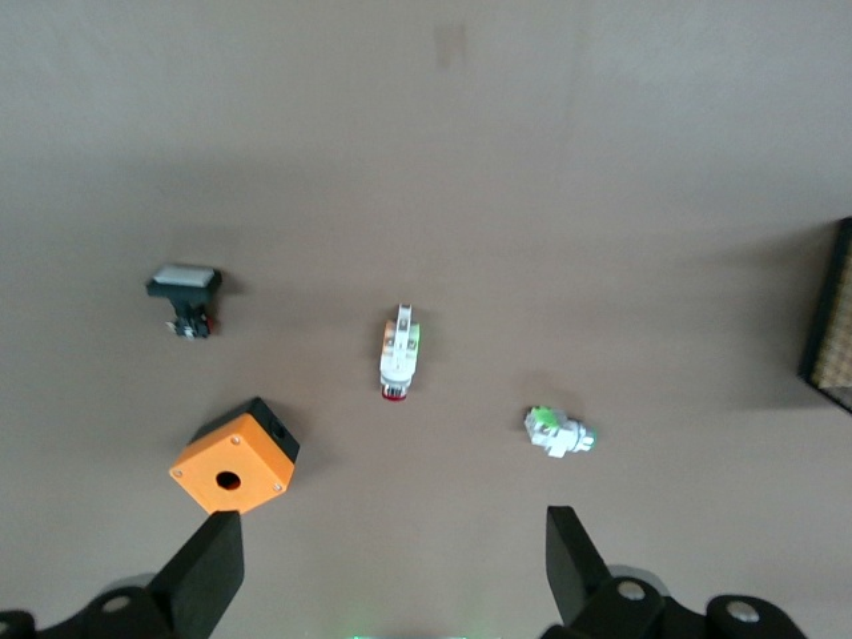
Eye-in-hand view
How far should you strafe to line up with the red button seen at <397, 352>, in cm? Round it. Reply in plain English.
The arm's lateral step to align the jaws with the red button seen at <397, 352> is 2 cm left.
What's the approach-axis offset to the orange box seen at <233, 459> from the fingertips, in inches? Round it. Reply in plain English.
Along the gripper's pointing direction, the orange box seen at <233, 459> lies ahead of the fingertips by 11 in.
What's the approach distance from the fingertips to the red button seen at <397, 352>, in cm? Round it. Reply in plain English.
In the gripper's forward direction, the gap from the tips to the red button seen at <397, 352> measures 27 cm.
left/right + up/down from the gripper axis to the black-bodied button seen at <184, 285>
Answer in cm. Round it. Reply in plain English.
Aligning the claw with the black-bodied button seen at <184, 285> in the gripper's frame takes 19 cm left and 7 cm up.
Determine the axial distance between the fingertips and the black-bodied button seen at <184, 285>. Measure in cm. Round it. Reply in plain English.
The approach depth from the fingertips to the black-bodied button seen at <184, 285> is about 25 cm.
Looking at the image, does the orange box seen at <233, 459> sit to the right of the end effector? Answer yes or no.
no
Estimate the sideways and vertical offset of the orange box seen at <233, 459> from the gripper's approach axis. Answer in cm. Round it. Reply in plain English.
Aligning the claw with the orange box seen at <233, 459> in the end effector's frame takes 16 cm left and 8 cm down.
